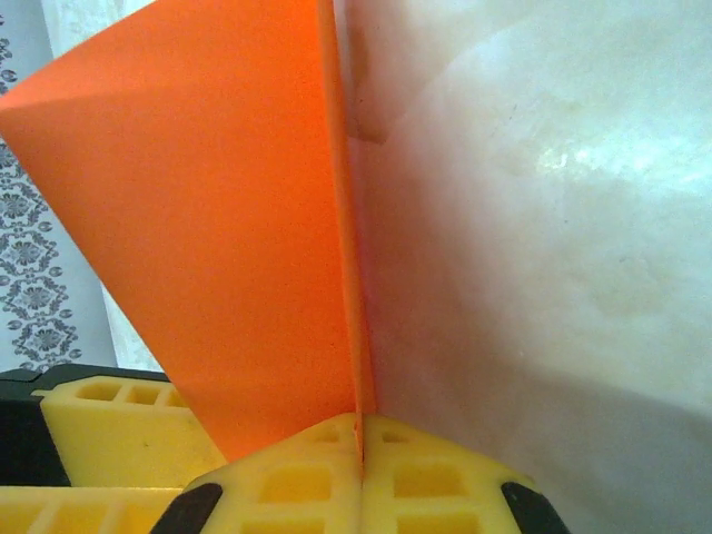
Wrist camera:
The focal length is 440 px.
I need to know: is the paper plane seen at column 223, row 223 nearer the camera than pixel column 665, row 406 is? nope
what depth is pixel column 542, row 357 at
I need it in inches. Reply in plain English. The depth of pixel column 542, row 357 is 2.9 in.
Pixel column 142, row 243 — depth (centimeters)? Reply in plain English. Pixel column 142, row 243 sits 10.3 cm from the camera.
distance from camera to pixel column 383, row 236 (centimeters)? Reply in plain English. Along the camera's viewing axis, pixel column 383, row 236 is 10.0 cm out.
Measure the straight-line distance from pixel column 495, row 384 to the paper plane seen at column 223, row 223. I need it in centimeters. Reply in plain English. In the real scene, pixel column 495, row 384 and the paper plane seen at column 223, row 223 are separated by 6.7 cm, point to point.
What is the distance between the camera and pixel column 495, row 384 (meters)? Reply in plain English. The camera is separated from pixel column 495, row 384 by 0.083 m.
